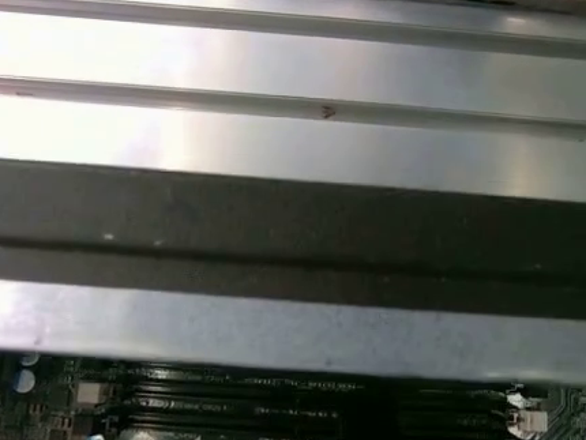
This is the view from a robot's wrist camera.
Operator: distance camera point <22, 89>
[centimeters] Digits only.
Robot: 24.5
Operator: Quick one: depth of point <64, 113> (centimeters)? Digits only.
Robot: 24.2
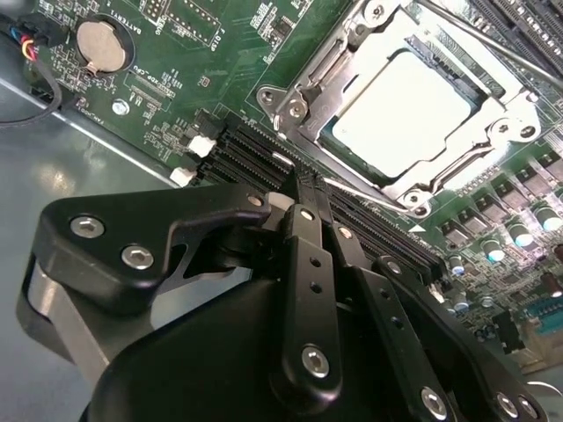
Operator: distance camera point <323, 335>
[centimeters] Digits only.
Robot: 6.9
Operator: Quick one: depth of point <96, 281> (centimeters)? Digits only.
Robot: 6.5
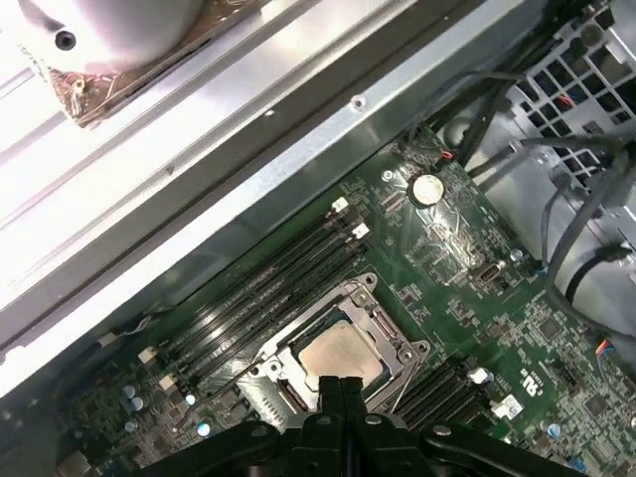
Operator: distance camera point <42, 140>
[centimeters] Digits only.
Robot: 28.1
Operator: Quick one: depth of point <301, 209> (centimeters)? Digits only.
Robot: 25.6
